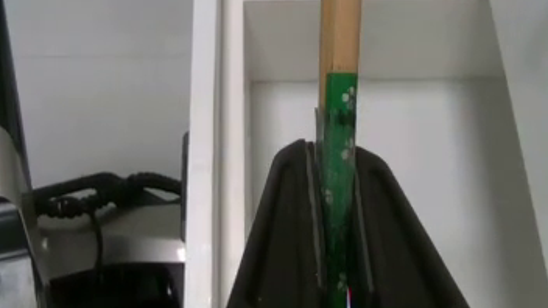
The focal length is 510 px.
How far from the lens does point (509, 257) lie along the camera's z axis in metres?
0.46

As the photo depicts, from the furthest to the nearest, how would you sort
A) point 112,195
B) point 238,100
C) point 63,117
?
point 63,117
point 112,195
point 238,100

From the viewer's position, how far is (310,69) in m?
0.53

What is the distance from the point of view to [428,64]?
1.658 feet

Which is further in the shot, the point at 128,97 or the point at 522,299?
the point at 128,97

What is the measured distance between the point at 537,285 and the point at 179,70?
0.77m

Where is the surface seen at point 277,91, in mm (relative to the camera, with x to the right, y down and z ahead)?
(5, -68, 556)

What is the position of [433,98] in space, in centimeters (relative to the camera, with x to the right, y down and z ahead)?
(16.7, -5.7, 52.6)

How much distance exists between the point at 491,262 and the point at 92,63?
86.0cm

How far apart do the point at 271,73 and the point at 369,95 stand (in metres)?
0.11

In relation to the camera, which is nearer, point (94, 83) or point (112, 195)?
point (112, 195)

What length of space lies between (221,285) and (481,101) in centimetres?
34.5

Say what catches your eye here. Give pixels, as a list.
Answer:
- open white drawer [419, 207]

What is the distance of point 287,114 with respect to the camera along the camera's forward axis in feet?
1.79

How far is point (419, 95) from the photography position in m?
0.53

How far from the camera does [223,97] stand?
396mm

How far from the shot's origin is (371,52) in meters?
0.49

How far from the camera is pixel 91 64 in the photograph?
104.3cm
